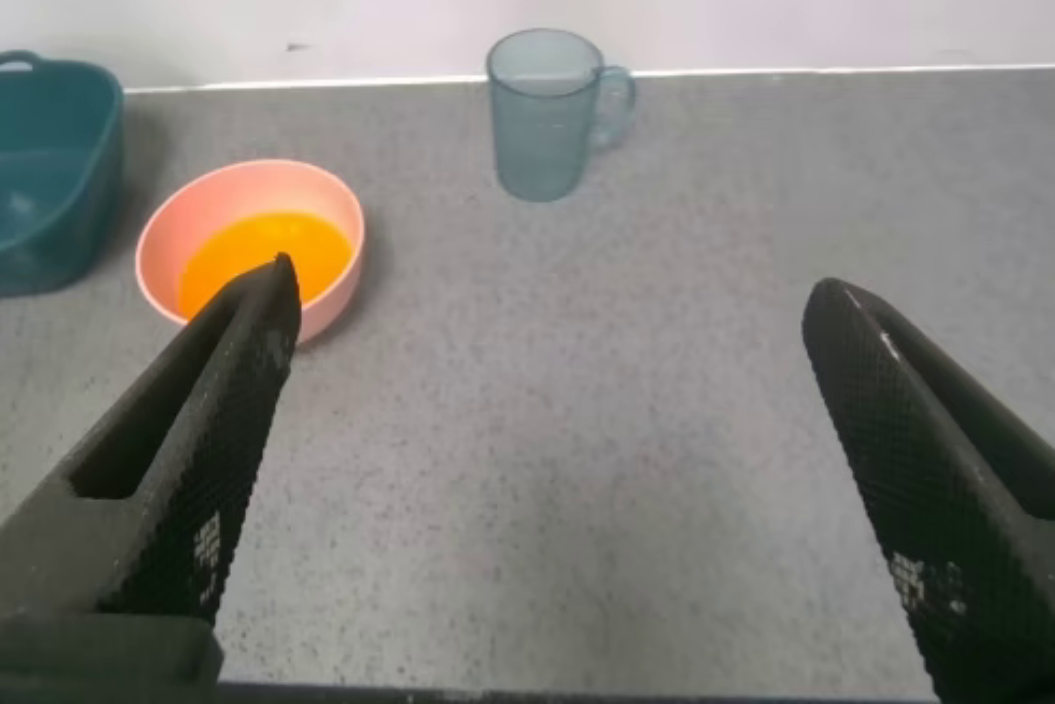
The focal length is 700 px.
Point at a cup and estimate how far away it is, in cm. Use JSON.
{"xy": [543, 113], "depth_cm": 48.9}
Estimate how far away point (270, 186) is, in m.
0.51
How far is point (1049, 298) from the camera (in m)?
0.51
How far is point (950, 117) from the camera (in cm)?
62.9
